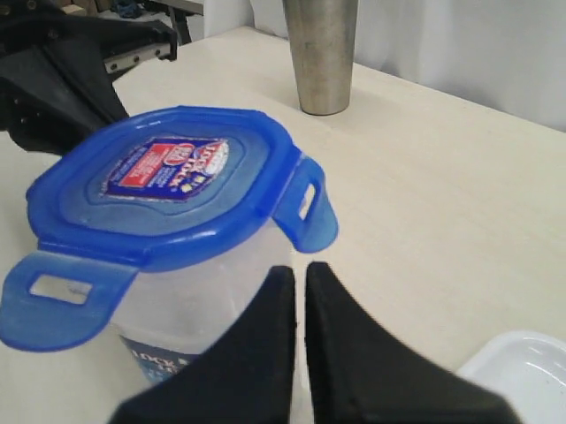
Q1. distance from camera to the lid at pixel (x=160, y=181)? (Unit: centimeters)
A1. Looks like 14.2 cm.

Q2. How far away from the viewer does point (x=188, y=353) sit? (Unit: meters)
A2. That's 0.155 m.

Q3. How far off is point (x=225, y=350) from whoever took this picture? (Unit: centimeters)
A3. The camera is 7.3 cm from point (x=225, y=350).

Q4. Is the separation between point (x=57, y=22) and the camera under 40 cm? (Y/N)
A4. Y.

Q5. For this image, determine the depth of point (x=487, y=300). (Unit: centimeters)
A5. Close to 30.7 cm.

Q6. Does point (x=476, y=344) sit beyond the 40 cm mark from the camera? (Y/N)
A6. N.

